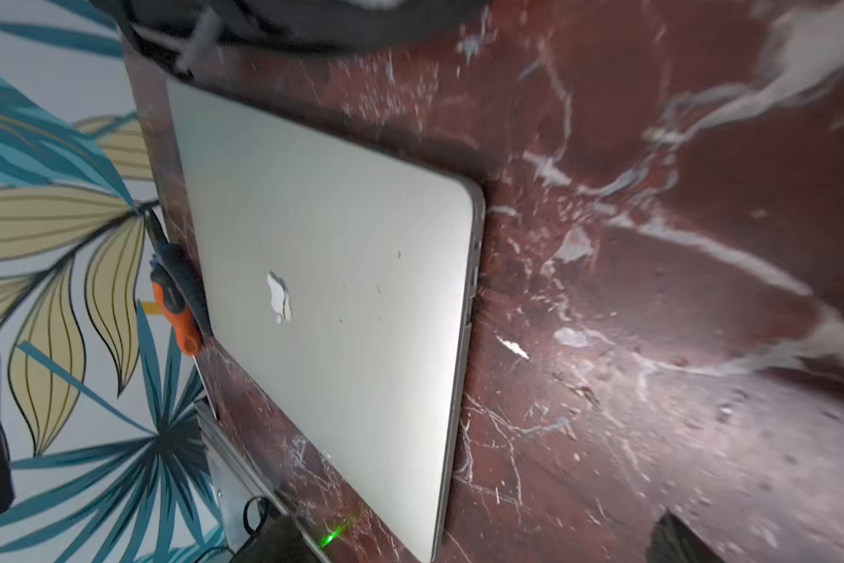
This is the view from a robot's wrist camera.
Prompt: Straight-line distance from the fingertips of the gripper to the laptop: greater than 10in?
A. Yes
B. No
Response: B. No

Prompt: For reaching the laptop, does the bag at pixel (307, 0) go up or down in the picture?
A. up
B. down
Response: B. down

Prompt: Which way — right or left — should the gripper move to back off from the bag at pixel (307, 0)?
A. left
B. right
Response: B. right

